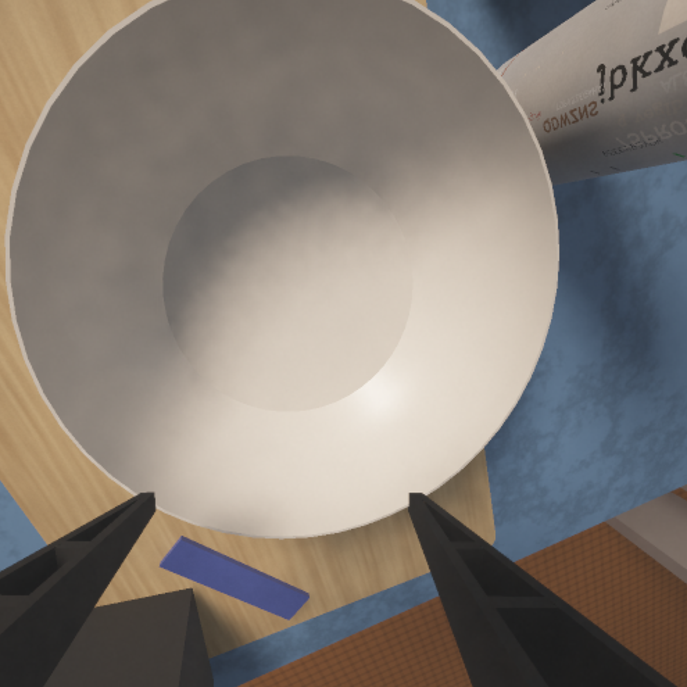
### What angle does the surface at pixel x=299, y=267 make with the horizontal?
0°

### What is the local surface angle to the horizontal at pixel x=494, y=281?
64°

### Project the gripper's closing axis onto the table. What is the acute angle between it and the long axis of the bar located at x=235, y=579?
39°

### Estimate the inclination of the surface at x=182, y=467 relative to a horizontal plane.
69°

